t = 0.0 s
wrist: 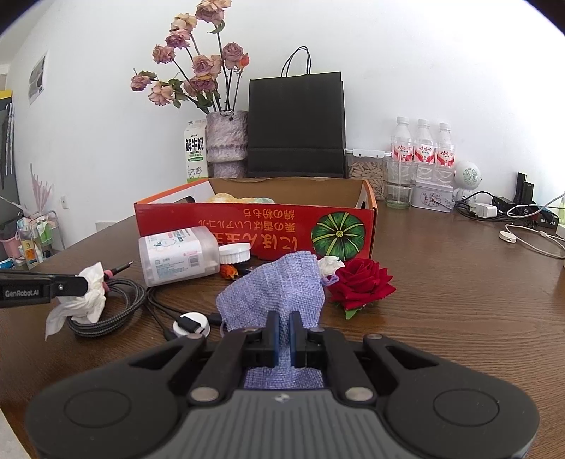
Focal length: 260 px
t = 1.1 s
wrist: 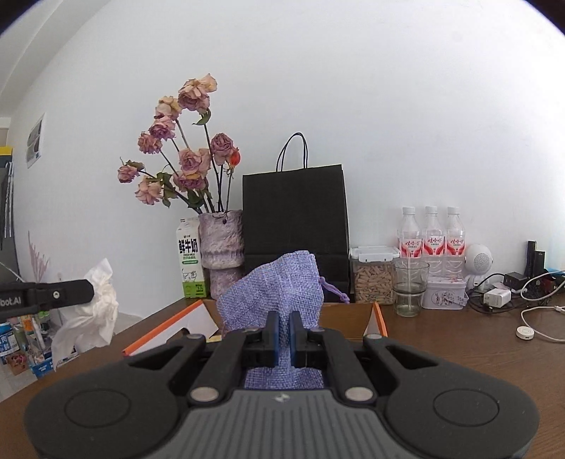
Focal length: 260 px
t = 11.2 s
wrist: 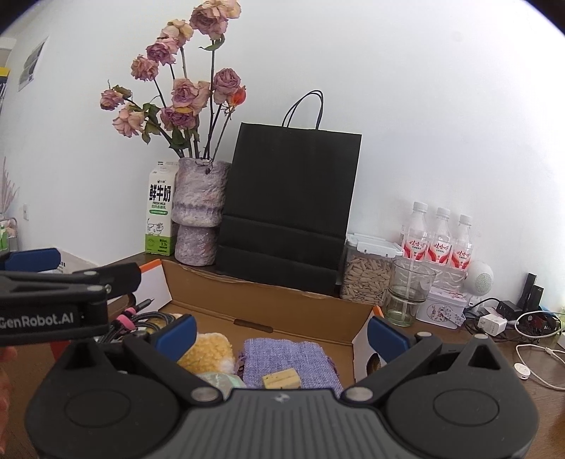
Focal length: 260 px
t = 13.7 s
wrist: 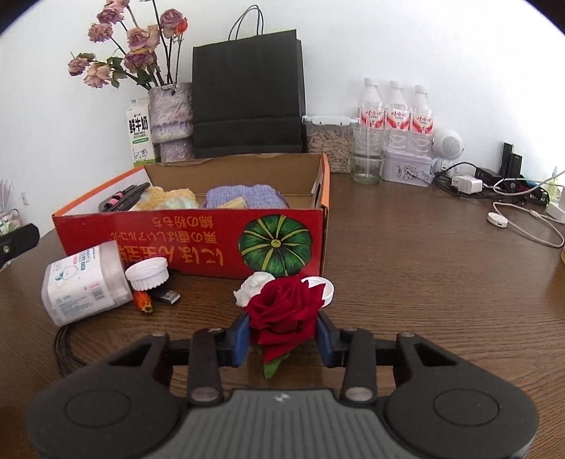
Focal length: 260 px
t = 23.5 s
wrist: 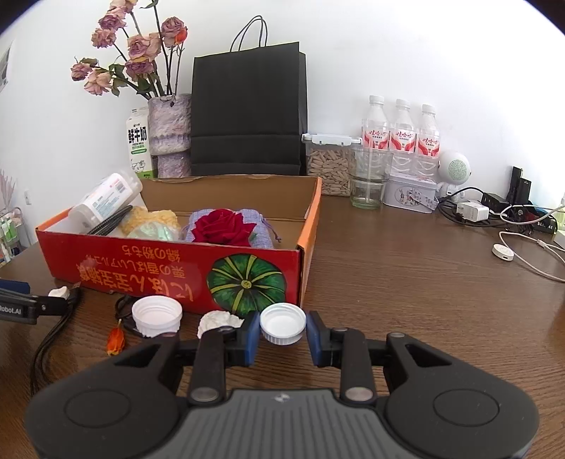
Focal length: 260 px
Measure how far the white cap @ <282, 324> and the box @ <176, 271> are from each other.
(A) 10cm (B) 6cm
(A) 10cm
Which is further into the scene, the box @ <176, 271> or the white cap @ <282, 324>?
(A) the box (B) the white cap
(A) the box
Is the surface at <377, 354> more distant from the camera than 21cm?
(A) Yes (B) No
(B) No
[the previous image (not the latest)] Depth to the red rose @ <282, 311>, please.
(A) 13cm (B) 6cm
(A) 13cm
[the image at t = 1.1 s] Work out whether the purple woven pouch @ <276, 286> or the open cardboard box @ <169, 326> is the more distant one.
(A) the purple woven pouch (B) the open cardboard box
(B) the open cardboard box
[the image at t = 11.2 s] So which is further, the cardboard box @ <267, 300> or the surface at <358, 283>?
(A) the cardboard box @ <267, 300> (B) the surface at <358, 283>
(B) the surface at <358, 283>
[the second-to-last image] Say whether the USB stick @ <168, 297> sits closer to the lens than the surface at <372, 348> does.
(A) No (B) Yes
(A) No
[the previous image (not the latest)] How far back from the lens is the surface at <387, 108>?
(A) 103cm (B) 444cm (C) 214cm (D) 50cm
(D) 50cm
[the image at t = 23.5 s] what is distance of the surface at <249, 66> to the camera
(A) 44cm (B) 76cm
(A) 44cm
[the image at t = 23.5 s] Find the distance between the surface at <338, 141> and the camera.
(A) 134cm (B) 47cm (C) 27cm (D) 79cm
(B) 47cm
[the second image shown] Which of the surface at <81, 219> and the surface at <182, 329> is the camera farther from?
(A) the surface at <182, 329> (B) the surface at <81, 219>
(B) the surface at <81, 219>
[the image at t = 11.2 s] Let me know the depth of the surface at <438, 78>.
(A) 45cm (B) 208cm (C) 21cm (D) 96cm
(A) 45cm
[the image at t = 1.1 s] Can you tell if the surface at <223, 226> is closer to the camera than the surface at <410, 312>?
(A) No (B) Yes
(A) No
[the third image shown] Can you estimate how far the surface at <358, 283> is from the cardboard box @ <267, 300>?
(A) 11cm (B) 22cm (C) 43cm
(B) 22cm
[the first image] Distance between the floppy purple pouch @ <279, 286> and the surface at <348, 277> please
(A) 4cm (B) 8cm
(B) 8cm
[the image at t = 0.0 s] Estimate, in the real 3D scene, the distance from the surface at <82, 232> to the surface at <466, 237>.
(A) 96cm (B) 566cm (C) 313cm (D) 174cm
(D) 174cm
